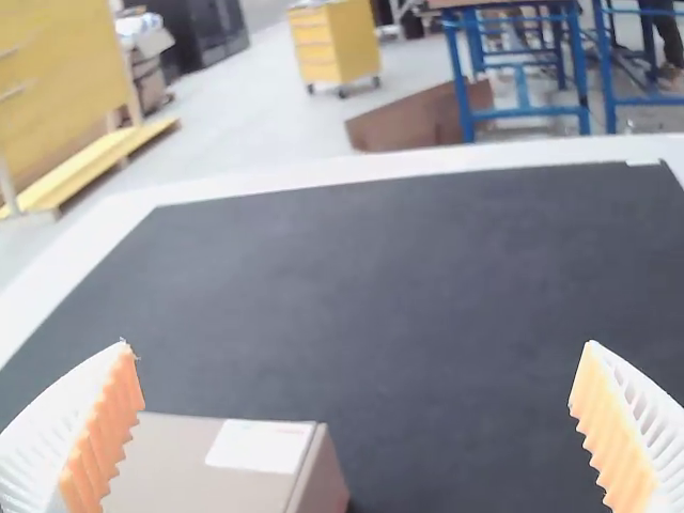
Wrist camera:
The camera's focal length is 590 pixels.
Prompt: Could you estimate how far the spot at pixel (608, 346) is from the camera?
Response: 51.6 centimetres

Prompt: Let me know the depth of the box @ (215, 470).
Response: 36.9 centimetres

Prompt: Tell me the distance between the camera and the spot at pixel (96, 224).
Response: 115.7 centimetres

